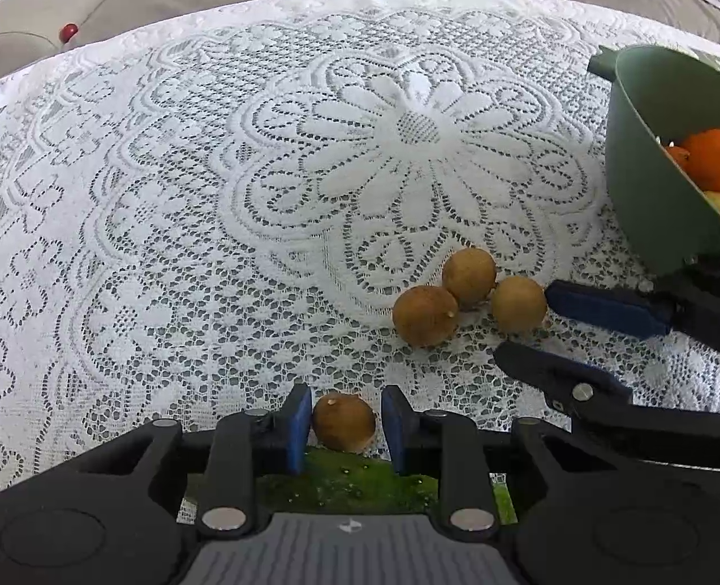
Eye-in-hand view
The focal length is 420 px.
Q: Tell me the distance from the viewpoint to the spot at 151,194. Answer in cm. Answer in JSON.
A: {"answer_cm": 24.0}
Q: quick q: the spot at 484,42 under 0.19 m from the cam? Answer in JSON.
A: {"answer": false}
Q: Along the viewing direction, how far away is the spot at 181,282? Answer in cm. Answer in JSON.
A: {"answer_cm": 20.9}
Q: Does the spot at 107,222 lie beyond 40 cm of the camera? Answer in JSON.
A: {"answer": false}
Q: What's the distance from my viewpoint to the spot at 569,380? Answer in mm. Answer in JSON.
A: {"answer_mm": 132}
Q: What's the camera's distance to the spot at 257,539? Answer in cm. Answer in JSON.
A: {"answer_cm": 5.5}
